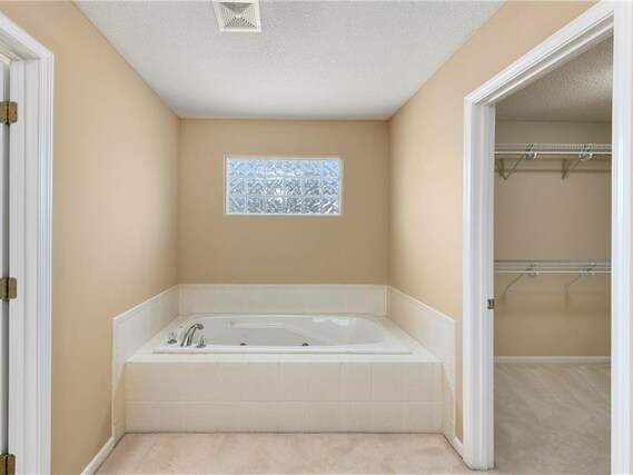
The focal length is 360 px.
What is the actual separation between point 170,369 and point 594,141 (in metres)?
4.28

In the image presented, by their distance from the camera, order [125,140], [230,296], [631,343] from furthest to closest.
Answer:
[230,296]
[125,140]
[631,343]

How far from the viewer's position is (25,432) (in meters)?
1.45

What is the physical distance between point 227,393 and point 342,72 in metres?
2.25

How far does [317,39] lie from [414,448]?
2.45 metres

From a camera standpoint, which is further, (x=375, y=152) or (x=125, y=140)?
(x=375, y=152)

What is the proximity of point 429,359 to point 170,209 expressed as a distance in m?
2.47

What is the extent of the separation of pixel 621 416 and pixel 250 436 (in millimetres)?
1886

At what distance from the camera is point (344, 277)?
3.62 meters

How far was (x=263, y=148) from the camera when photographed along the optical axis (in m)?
3.54

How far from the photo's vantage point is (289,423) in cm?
231

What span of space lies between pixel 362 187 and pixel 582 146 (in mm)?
2056

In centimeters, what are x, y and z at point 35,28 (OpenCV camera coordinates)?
(-114, -84, 142)

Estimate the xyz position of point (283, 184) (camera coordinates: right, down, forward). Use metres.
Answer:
(-0.34, -0.53, 3.61)

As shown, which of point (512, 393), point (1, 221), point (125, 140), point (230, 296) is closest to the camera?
point (1, 221)

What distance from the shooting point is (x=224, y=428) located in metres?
2.29

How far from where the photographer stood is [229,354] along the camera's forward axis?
2385 millimetres

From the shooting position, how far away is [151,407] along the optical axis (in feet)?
7.46

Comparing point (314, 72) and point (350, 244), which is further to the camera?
point (350, 244)

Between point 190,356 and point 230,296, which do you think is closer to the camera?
point 190,356

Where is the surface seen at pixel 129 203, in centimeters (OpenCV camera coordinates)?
(-125, -23, 236)

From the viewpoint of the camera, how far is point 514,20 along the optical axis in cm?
169

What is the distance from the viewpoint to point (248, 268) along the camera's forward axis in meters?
3.55
